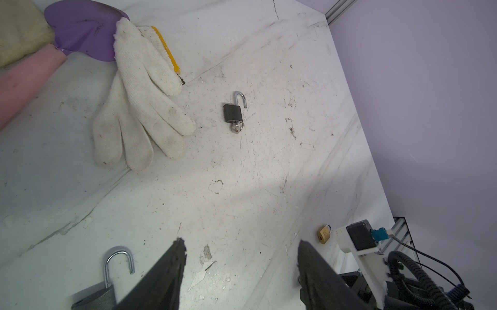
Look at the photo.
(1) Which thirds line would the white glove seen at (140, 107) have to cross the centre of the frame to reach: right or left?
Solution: right
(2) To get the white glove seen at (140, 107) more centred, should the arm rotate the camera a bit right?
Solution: no
